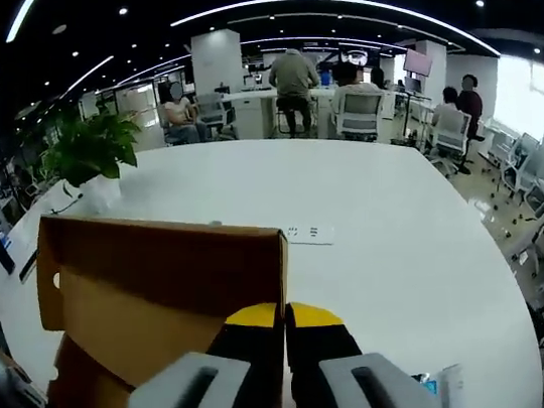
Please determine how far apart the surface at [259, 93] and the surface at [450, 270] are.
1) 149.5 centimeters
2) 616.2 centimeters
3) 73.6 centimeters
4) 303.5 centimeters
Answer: 4
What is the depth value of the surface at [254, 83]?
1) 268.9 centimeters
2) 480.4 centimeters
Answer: 2
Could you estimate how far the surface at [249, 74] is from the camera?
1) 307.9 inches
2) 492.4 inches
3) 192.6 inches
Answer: 3
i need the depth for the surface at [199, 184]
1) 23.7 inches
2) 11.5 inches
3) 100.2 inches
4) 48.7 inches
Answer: 1
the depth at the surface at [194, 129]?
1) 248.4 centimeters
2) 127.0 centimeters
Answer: 1
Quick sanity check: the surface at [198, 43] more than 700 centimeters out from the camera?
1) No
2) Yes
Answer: 1
